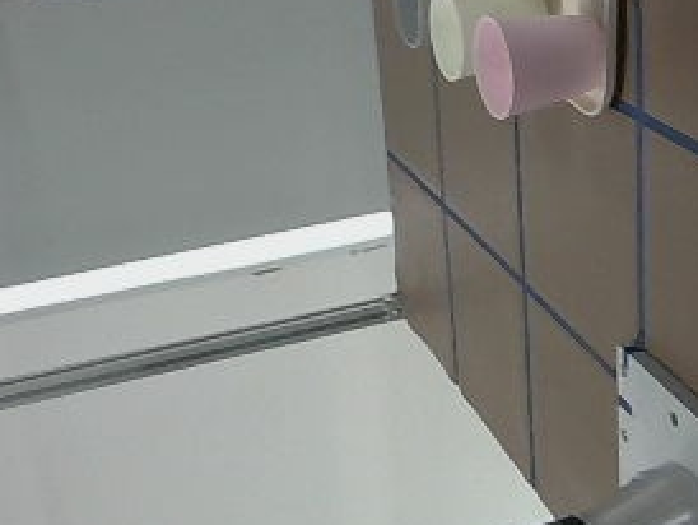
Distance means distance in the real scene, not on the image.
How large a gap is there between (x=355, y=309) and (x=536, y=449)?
59.7 cm

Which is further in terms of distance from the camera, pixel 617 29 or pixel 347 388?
pixel 347 388

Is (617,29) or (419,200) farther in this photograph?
(419,200)

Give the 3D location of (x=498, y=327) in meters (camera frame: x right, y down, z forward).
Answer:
(0.158, 0.069, 1.254)

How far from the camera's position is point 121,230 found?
6.126 ft

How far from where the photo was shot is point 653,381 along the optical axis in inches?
34.86

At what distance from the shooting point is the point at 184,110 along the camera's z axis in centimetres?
182.3

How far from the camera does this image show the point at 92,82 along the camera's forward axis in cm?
177.7

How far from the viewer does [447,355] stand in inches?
58.40

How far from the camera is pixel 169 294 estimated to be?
1902 millimetres

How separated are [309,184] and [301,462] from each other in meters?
0.450

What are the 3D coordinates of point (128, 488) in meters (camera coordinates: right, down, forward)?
(-0.343, 0.352, 1.900)

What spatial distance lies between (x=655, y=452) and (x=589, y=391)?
0.140m

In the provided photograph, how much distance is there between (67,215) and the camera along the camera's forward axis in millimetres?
1840

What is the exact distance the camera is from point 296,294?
1947 millimetres

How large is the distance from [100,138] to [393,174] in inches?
19.77

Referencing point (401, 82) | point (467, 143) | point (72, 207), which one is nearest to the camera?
point (467, 143)

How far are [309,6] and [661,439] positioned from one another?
3.581 ft

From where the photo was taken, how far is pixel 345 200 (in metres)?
1.934

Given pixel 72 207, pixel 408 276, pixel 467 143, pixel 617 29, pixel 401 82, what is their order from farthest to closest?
pixel 72 207
pixel 408 276
pixel 401 82
pixel 467 143
pixel 617 29

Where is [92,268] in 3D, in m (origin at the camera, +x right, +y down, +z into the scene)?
(-0.397, 0.009, 1.879)

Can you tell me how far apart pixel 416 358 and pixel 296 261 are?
250 mm

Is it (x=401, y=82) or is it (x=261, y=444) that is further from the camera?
(x=261, y=444)
